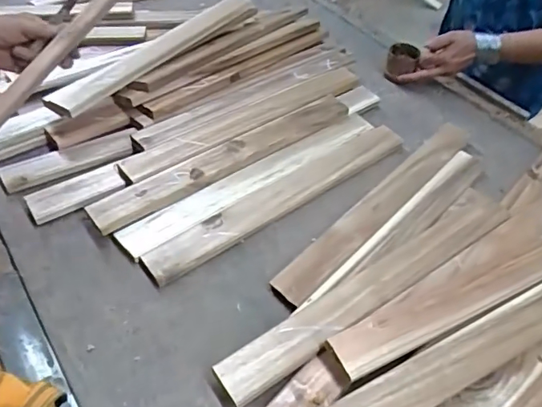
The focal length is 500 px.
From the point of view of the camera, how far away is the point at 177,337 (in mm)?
569

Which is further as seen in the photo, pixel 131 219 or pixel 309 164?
pixel 309 164

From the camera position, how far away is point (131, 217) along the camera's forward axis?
2.158 ft

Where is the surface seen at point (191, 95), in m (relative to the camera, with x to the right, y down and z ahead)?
(-0.133, -0.179, 0.826)

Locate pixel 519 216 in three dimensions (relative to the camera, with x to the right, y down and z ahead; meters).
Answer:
(0.356, 0.019, 0.710)

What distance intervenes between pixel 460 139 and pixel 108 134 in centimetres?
58.3

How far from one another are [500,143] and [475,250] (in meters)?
0.290

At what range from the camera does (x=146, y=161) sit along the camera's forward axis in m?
0.717

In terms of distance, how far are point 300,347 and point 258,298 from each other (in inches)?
3.60

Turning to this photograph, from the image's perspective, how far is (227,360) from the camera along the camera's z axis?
20.99 inches

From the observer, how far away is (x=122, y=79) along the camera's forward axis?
2.545ft

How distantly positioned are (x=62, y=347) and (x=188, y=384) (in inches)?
5.93

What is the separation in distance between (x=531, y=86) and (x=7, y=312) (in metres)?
1.028

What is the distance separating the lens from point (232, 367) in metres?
0.530

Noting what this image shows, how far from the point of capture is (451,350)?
54.4 centimetres

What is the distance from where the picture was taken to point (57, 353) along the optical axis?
55.4 cm

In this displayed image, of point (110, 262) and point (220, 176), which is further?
point (220, 176)

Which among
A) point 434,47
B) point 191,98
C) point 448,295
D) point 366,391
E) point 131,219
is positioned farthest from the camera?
point 434,47

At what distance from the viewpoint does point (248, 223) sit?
68.4 cm

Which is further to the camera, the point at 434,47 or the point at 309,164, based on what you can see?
the point at 434,47

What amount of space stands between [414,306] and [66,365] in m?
0.397

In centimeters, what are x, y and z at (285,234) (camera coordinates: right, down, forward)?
(1.9, 4.3, 68.6)

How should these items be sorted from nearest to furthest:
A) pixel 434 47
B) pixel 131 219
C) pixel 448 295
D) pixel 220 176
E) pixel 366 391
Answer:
pixel 366 391 < pixel 448 295 < pixel 131 219 < pixel 220 176 < pixel 434 47
